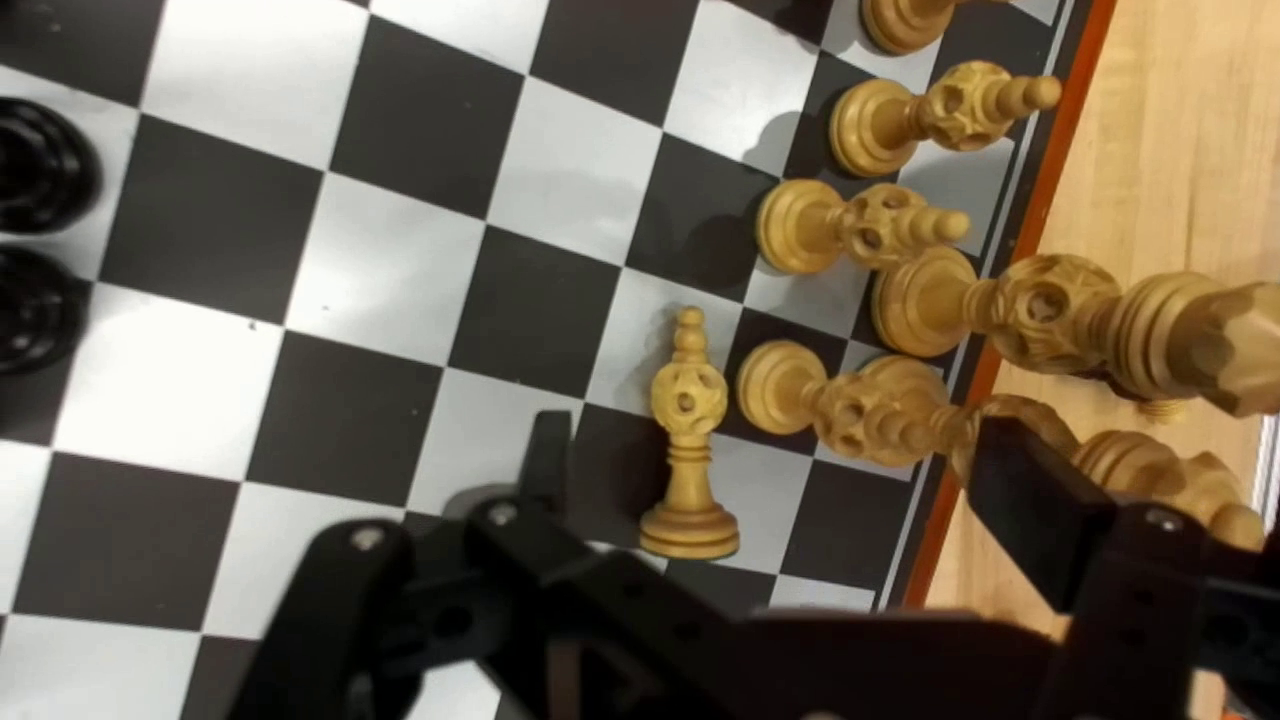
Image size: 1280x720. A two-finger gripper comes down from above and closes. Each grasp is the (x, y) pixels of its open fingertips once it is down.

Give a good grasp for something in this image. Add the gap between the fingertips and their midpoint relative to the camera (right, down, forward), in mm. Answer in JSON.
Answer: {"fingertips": [[678, 273], [682, 567]], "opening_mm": 87, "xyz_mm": [11, 19, 211]}

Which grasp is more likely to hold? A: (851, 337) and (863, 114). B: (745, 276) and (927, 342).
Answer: A

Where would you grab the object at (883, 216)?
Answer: [[796, 132], [929, 317]]

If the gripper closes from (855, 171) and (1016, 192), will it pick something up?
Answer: No

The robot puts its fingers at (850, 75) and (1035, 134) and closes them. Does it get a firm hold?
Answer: Yes

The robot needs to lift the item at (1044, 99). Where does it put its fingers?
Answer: [[918, 56], [975, 168]]

